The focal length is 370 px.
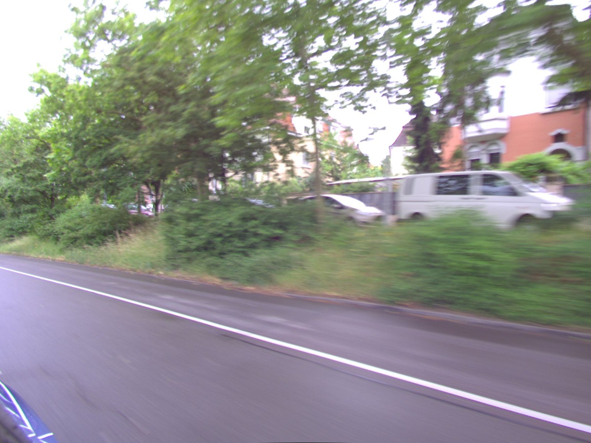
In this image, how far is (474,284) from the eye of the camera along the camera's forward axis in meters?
6.08

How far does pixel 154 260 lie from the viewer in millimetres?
14738

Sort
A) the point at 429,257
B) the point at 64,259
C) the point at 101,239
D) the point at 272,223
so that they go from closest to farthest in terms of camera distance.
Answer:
the point at 429,257 → the point at 272,223 → the point at 101,239 → the point at 64,259

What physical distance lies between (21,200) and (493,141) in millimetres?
33402

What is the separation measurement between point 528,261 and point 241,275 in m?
7.23

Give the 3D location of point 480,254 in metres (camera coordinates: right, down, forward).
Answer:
(3.11, 0.54, 6.07)

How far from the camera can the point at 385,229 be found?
34.7ft

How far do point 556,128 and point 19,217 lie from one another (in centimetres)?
3818

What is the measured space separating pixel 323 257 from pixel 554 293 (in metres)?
5.50

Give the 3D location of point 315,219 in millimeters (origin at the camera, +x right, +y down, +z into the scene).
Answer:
(670, -77, 12202)

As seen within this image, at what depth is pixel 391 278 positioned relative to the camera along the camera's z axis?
7.86 metres

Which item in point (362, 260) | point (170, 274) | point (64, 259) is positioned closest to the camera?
point (362, 260)

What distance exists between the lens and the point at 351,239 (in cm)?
1041

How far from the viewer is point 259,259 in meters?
10.5

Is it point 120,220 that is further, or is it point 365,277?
point 120,220

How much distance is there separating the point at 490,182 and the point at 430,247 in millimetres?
4488

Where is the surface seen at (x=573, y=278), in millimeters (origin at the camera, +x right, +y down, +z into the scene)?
(4804, 960, 6200)

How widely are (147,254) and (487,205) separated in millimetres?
13411

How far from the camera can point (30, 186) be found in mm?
28380

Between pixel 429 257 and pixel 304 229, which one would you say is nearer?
pixel 429 257

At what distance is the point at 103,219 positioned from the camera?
20499 mm

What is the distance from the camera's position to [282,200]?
40.7ft
